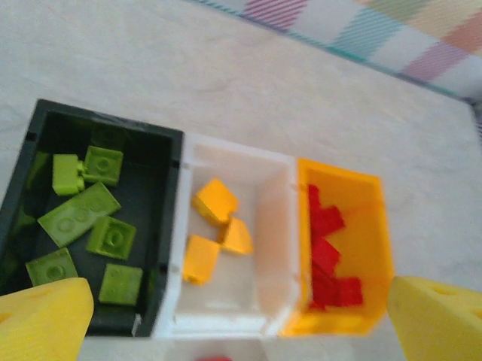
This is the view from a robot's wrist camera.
Which way should I jog the tool to line it up with the black bin seen at [105, 120], left or right?
Left!
Lateral shift needed to align the end effector with the containers seen at [226, 325]? A rough figure will do.
Just about 10 millimeters to the left.
Give the depth of the black bin seen at [105, 120] relative to the camera. A rough figure will do.
Looks like 250 millimeters.
To center the gripper's aim on the containers seen at [226, 325], which vertical direction in the camera picture?
Down in the wrist-cam view.
If the hand keeps moving straight where it points, how far until the fingertips are level with the containers seen at [226, 325]? A rough figure will do.
117 millimeters along the approach axis.
